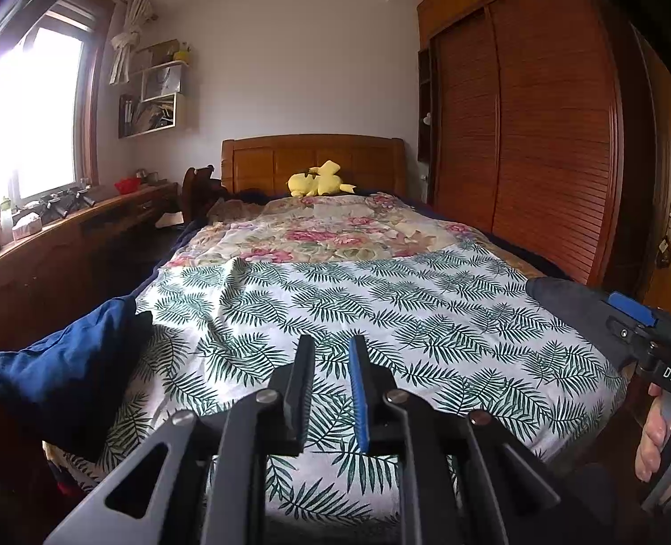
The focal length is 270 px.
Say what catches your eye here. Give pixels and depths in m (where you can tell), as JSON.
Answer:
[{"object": "blue garment", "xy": [68, 360]}, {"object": "floral quilt", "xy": [326, 236], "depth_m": 1.269}, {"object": "yellow plush toy", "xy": [319, 185], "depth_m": 1.872}, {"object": "bed", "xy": [379, 316], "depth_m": 0.636}]

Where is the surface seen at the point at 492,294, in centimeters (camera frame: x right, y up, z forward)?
(45.4, -6.3, 69.5)

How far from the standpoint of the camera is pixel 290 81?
1.779 metres

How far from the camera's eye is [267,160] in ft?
6.343

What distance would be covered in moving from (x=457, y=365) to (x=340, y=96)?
216.6 cm

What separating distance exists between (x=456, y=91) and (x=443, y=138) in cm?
37.2

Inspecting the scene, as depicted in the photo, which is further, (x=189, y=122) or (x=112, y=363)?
(x=189, y=122)

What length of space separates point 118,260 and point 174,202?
0.869 m

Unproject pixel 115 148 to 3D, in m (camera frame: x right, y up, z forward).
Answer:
(-1.707, 0.971, 1.434)

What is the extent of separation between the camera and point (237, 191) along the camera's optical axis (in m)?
1.953

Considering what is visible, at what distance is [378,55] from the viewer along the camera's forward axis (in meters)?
1.764

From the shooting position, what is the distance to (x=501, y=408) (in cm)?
33.7

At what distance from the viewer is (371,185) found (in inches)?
82.78

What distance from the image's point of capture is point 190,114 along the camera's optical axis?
173.2 centimetres

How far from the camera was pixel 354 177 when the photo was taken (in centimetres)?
206.6

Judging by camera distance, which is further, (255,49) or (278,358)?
(255,49)

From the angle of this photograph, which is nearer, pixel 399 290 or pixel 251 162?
pixel 399 290

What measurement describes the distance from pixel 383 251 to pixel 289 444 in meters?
1.005
